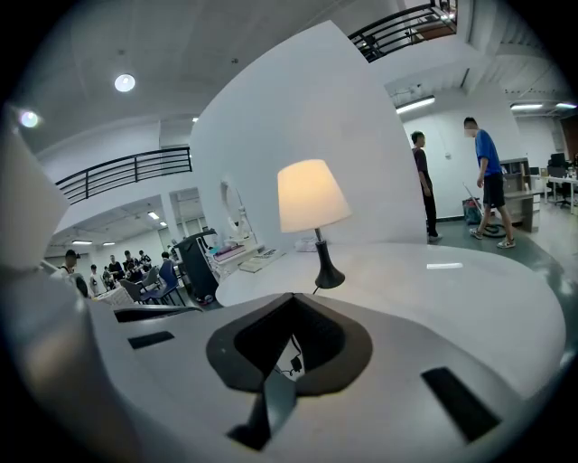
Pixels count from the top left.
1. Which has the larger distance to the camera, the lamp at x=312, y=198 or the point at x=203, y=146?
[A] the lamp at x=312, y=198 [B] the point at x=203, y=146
[B]
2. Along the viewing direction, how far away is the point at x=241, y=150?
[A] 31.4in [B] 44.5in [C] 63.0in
[B]
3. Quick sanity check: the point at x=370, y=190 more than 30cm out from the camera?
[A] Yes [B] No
[A]
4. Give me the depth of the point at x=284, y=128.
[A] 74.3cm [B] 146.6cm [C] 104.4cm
[A]
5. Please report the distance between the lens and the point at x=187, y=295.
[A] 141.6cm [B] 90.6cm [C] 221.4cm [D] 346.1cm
[C]
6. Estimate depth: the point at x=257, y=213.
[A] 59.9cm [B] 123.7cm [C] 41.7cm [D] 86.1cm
[B]
